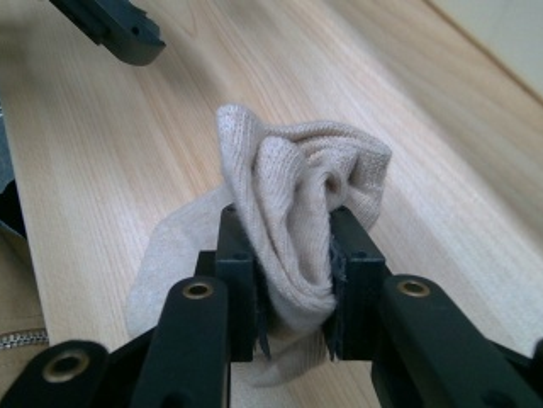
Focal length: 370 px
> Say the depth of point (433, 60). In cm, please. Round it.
Point (433, 60) sits about 18 cm away.
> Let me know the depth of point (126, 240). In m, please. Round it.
Looks like 0.17 m.
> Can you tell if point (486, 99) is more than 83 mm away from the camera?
yes
